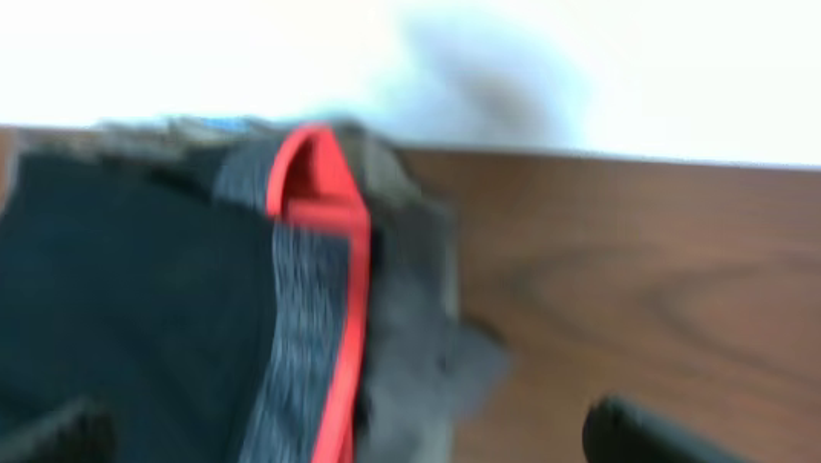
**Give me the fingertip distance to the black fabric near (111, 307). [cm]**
20.5 centimeters.

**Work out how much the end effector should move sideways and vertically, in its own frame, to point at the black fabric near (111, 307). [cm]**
Left: 12.5 centimeters, down: 7.0 centimeters.

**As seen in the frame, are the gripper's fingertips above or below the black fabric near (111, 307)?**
Below.

